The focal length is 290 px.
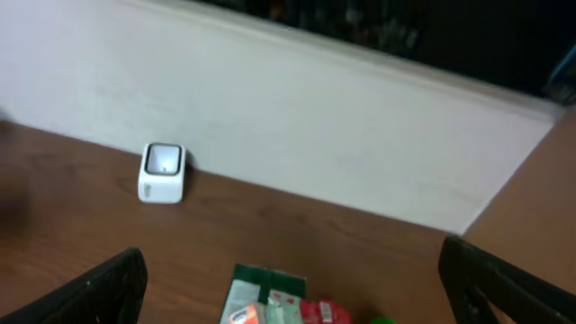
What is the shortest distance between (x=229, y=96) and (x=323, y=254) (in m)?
0.39

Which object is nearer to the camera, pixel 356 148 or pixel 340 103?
pixel 340 103

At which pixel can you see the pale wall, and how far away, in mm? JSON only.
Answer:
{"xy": [316, 117], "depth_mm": 625}

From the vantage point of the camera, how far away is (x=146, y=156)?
62.3 cm

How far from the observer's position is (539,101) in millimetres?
553

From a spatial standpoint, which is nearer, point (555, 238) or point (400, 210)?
point (555, 238)

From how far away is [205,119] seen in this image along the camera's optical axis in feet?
2.16

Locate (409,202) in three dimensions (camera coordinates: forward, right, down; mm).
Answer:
(740, 314, 105)

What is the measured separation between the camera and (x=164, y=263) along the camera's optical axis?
1.737 feet

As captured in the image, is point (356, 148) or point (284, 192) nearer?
point (356, 148)

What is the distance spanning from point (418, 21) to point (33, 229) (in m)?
0.82

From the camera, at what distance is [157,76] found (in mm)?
609

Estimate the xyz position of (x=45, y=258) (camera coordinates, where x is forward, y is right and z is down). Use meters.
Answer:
(0.486, -0.403, 0.165)

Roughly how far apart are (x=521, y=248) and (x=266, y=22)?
68.7 cm

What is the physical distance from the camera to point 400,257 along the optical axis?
67.5cm

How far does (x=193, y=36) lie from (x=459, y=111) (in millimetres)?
542

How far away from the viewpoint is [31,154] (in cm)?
65.4

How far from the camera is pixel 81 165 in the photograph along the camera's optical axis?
0.66 meters
